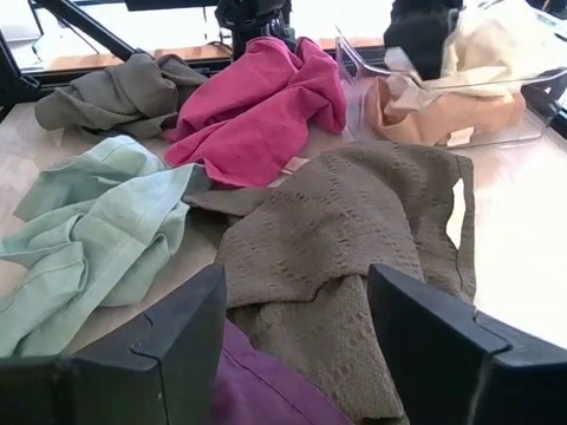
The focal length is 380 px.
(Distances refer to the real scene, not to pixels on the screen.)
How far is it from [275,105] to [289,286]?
0.221 m

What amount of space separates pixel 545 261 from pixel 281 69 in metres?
0.328

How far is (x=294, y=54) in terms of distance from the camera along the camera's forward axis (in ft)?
1.559

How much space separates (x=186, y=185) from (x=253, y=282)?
4.67 inches

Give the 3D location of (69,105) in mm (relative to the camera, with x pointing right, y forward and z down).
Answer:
(-250, 429, -124)

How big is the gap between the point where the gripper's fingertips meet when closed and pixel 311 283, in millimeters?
164

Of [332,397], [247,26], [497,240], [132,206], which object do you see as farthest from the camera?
[247,26]

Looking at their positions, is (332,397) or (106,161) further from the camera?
(106,161)

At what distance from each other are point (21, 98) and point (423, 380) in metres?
0.653

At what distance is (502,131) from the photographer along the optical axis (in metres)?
0.483

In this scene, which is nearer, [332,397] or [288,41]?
[332,397]

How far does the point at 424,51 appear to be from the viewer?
368mm

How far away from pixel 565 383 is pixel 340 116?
43.3 centimetres

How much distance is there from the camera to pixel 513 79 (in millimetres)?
443

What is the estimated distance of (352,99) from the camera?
490mm

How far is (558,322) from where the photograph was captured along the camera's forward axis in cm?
29.4

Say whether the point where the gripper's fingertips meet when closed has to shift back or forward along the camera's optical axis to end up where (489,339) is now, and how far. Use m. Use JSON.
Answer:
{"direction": "back", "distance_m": 0.045}

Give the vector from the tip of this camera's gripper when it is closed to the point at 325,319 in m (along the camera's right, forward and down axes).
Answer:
(0.021, 0.134, 0.049)

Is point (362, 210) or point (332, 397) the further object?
point (362, 210)

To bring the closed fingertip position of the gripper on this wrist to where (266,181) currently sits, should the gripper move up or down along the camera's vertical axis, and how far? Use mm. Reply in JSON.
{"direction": "up", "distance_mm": 52}

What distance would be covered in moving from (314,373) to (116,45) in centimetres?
50.6

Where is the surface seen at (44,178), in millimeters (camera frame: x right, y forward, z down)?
(-211, 324, -30)

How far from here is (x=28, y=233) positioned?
0.968 feet

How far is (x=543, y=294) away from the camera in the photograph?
0.312m

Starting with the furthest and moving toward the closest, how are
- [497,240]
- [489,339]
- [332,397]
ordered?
[497,240] → [332,397] → [489,339]

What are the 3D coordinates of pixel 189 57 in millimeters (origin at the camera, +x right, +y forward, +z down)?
(-160, 637, -263)

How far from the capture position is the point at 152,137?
46.2 cm
